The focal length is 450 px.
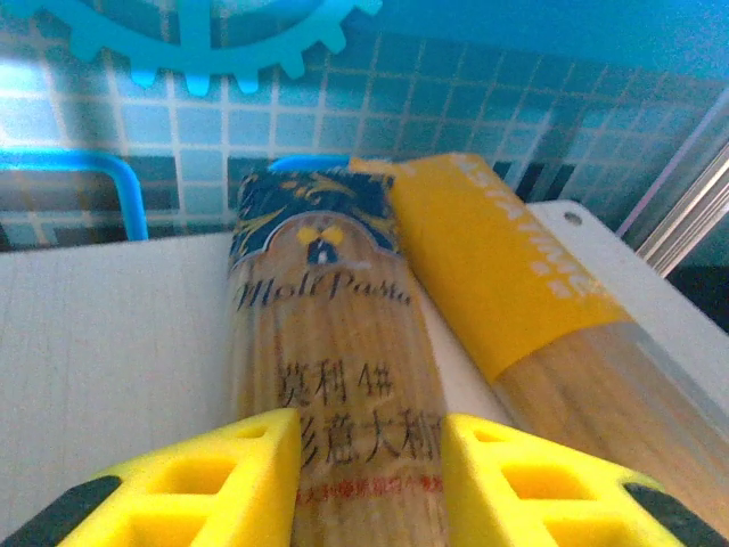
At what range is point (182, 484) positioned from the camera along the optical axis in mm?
70

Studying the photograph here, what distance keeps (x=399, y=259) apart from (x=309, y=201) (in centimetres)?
4.6

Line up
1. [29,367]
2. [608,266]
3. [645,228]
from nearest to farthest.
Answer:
[29,367] → [608,266] → [645,228]

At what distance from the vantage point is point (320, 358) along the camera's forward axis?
138 millimetres

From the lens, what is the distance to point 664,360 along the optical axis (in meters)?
0.177

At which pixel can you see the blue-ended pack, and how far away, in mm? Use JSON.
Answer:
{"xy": [330, 342], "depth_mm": 143}

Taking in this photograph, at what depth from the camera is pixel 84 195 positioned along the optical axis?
354mm

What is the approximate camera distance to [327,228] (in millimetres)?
180

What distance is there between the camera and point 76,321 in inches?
6.48

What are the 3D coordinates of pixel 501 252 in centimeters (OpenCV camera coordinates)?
(6.2, -0.9, 20.0)

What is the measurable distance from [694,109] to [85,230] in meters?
0.617

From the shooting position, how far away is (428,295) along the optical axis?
0.691 feet

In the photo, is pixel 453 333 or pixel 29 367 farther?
pixel 453 333

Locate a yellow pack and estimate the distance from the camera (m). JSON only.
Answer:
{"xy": [501, 274], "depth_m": 0.192}

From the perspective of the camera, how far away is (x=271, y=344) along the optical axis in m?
0.142

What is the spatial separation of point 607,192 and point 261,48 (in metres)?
0.432

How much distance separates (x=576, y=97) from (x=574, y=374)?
14.04 inches

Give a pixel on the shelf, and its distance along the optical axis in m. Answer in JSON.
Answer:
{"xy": [114, 342], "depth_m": 0.162}

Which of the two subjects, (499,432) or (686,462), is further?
(686,462)

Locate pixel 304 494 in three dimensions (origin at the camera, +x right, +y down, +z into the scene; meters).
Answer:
(-0.015, 0.056, 0.112)
